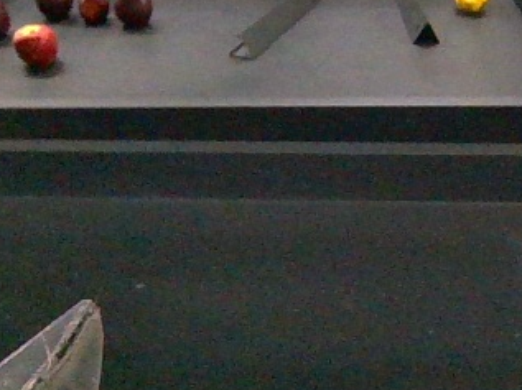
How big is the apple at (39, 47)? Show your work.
True size ~ 7.4 cm
Edge pixels: (13, 47), (58, 47)
Apparent size = 58 - 13 = 45 px
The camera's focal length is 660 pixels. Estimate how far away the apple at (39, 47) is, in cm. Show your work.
Depth = focal length * true size / apparent size = 660 * 7.4 / 45 = 108.5 cm
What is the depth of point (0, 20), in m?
1.263
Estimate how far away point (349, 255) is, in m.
0.739
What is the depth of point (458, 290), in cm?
69.1
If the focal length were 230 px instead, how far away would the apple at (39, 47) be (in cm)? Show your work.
Depth = focal length * true size / apparent size = 230 * 7.4 / 45 = 37.8 cm
